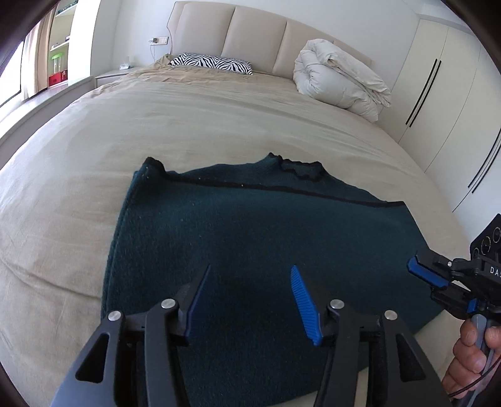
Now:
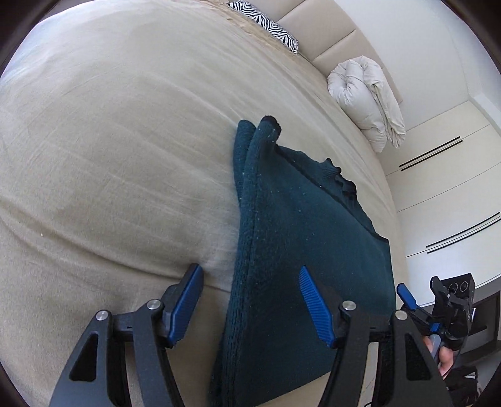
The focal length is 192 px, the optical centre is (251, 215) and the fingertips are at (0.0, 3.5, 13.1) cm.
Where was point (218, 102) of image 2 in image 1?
[125, 167]
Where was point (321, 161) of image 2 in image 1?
[258, 160]
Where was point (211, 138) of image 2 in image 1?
[112, 198]
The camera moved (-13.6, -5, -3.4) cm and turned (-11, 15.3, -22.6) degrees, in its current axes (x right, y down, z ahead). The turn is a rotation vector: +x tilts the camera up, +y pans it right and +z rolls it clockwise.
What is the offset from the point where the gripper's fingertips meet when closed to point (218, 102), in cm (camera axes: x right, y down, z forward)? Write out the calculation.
In image 1: (125, 167)
Lens distortion: too large to triangulate
Depth ~ 17.6 cm
Right of the camera ~ -3.6 cm
Down from the camera ~ -12.0 cm
Offset = (right, down, depth) - fingertips = (-3.6, -12.0, 17.6) - (0.0, 3.5, 13.1) = (-3.6, -15.5, 4.5) cm
If I closed now, would that point be between the fingertips? no
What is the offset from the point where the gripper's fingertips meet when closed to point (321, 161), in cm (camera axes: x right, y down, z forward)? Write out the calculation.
In image 1: (258, 160)
Lens distortion: small
With the camera's turn undone = (258, 160) rotated by (11, -15.3, 22.6) degrees = (236, 114)
Parallax in x = 236 - 321 = -85 px
Pixels from centre = 236 - 251 = -15 px
Depth = (focal length * move right - pixels from centre * move ahead) / parallax = (192 * (-13.6) - (-15) * (-3.4)) / (-85) = (-2611.2 - 51) / (-85) = -2662.2 / (-85) = 31.3 cm
Right of the camera ~ 12.3 cm
Down from the camera ~ -9.7 cm
Offset = (right, down, depth) - fingertips = (12.3, -9.7, 31.3) - (0.0, 3.5, 13.1) = (12.3, -13.2, 18.2) cm
If I closed now, would that point be between the fingertips? no
